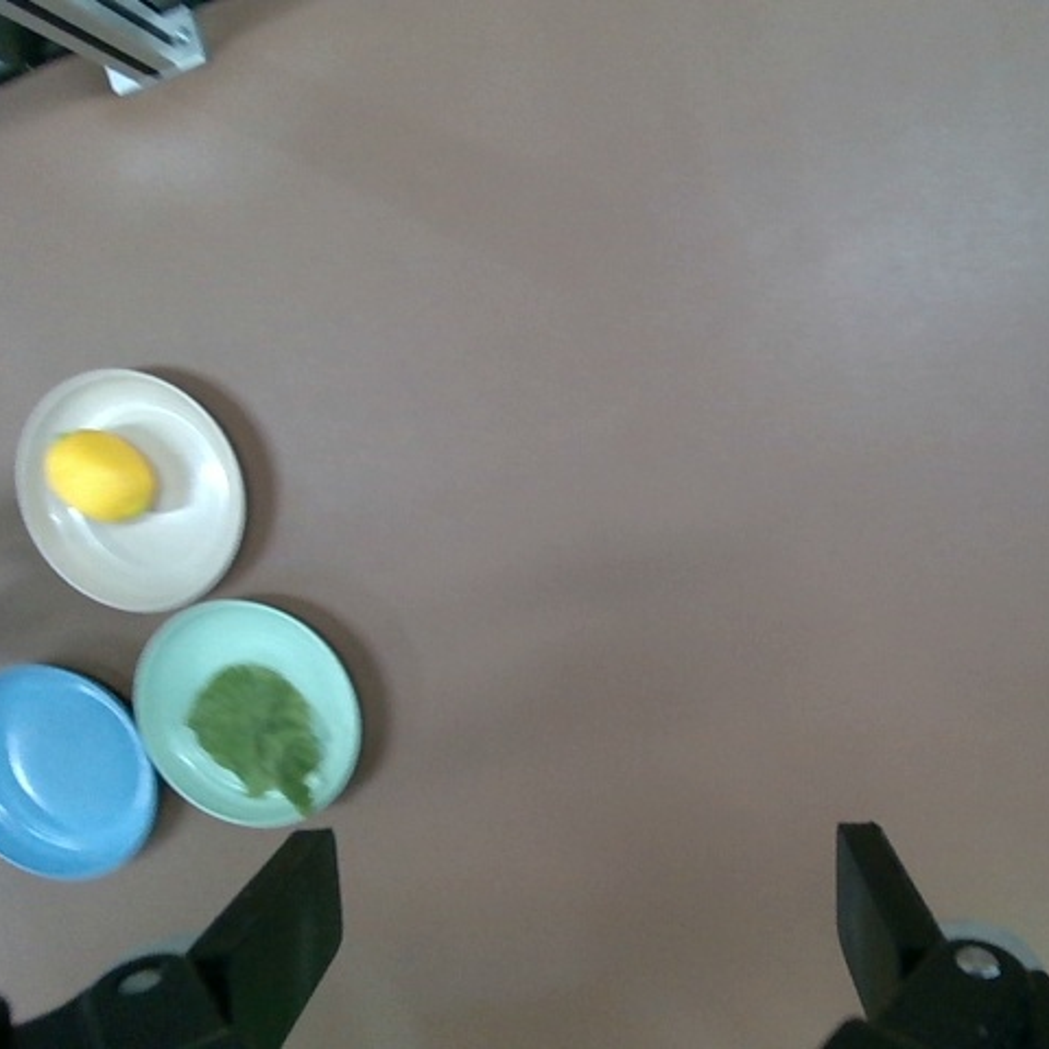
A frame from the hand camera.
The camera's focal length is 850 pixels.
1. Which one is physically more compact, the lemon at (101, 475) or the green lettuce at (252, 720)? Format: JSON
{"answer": "lemon"}
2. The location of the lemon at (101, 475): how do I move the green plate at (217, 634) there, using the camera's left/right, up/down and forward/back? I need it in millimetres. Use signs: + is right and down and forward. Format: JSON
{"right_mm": -44, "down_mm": -129, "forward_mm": -84}
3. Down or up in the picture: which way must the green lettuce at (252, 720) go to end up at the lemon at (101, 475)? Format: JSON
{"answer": "up"}
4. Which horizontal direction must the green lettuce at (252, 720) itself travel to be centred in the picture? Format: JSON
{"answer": "right"}
